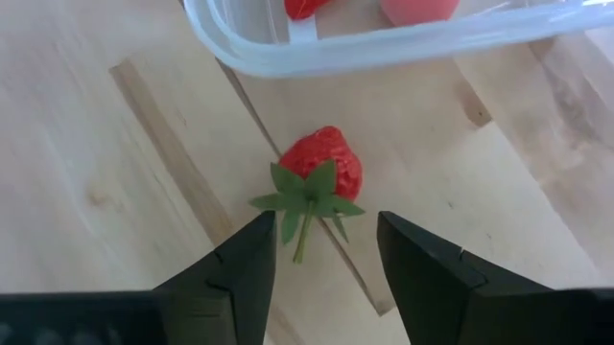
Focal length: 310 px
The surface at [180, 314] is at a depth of 4 centimetres.
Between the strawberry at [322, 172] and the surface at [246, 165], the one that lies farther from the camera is the surface at [246, 165].
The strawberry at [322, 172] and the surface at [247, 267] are 5 centimetres apart.
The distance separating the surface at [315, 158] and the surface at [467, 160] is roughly 7 centimetres.
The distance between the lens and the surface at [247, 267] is 7 centimetres.
